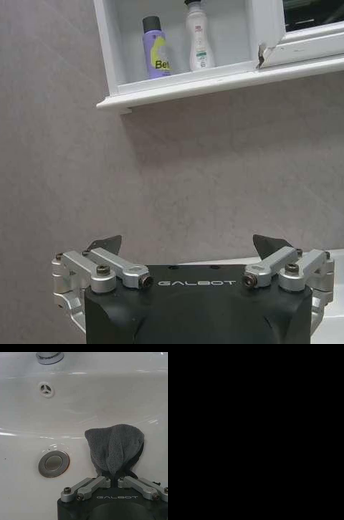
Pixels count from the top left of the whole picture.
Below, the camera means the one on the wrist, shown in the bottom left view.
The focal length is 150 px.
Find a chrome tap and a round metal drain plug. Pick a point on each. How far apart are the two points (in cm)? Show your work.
Chrome tap: at (48, 353), depth ≈ 26.0 cm
Round metal drain plug: at (53, 463), depth ≈ 28.6 cm
Offset across the image ≈ 19.7 cm
Depth offset = 28.6 - 26.0 = 2.6 cm
Straight-line distance = √(offset across the image² + depth offset²) = √(19.7² + 2.6²) = 19.9 cm
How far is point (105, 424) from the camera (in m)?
0.293
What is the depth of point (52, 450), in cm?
30.1
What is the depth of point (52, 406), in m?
0.281
